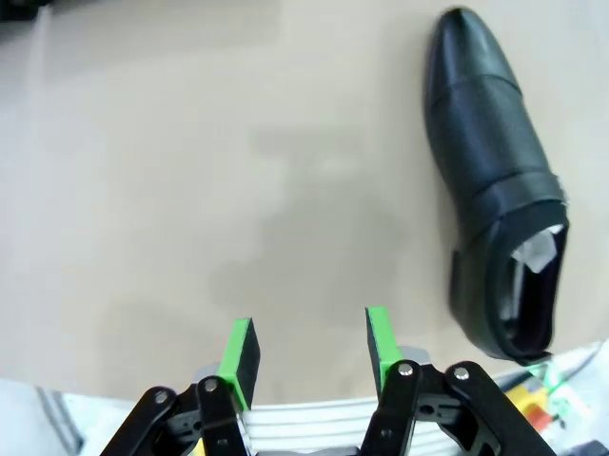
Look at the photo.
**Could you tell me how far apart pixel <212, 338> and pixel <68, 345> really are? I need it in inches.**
6.2 in

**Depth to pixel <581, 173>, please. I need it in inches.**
10.6 in

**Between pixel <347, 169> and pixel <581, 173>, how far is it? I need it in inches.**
9.9 in

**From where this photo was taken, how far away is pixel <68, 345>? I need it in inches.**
10.7 in

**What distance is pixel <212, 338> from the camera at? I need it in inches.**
10.9 in

